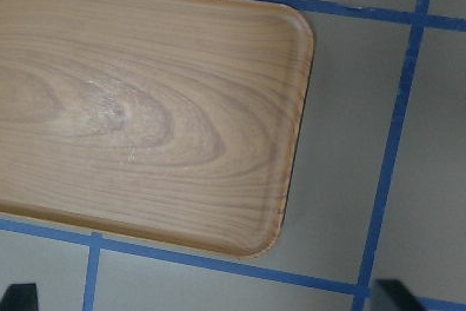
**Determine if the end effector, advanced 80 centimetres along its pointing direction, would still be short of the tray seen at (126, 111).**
no

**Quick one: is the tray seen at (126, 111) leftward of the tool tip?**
yes

